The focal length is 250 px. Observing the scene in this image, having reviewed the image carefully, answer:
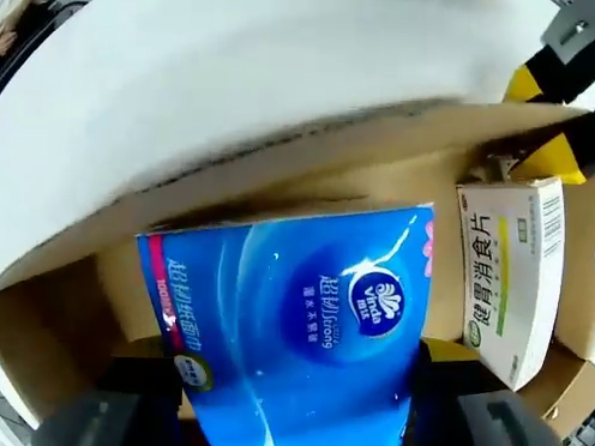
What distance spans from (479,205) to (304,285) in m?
0.108

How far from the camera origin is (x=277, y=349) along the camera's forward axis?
0.070 m

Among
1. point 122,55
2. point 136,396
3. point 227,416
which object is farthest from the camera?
point 122,55

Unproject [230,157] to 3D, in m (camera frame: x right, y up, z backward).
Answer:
(-0.034, 0.034, -0.123)

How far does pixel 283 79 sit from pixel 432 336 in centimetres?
17.9

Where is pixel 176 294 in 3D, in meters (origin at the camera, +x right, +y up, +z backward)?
(-0.035, -0.021, -0.067)

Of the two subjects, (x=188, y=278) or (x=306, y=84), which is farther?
(x=306, y=84)

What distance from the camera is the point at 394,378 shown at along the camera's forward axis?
0.078 metres

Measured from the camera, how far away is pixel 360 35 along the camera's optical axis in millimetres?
121

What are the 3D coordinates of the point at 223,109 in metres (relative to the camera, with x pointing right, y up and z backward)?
(-0.038, 0.060, -0.121)

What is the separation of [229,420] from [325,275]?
0.070 m

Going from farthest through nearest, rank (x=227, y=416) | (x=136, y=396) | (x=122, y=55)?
(x=122, y=55) > (x=227, y=416) > (x=136, y=396)

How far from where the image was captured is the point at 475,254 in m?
0.120

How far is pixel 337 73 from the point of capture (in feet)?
0.404

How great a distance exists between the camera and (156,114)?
0.117 meters

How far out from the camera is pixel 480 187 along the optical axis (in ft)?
0.353

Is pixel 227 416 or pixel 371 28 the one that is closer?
pixel 227 416

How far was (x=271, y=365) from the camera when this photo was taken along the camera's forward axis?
0.071m

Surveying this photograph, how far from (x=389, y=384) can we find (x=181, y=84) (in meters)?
0.177

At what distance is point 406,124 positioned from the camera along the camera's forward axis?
0.129m

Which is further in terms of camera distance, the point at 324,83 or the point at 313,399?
the point at 324,83

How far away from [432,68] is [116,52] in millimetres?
210

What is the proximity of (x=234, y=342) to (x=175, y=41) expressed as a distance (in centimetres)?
16.4
